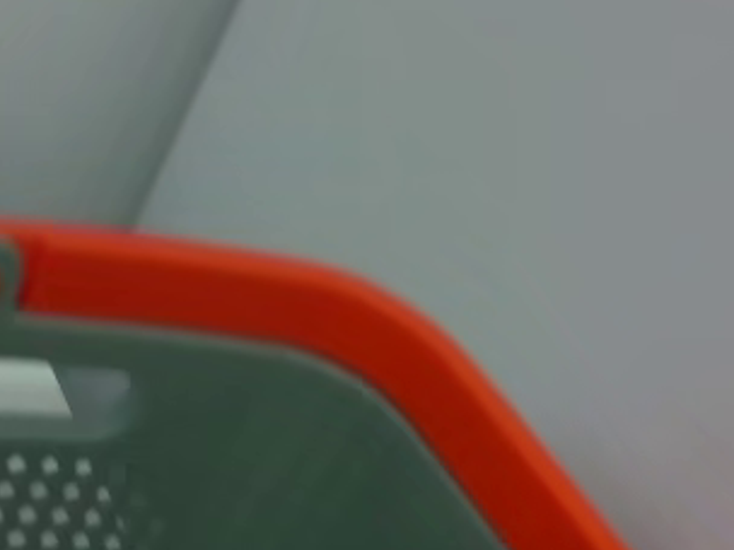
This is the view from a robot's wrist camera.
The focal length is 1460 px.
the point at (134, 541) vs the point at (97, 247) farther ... The point at (134, 541)
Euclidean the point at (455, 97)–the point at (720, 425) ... 7 inches
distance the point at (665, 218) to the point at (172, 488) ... 8 inches
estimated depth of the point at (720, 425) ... 19 inches
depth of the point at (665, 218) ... 20 inches
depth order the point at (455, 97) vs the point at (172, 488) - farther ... The point at (455, 97)
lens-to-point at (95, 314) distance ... 14 inches
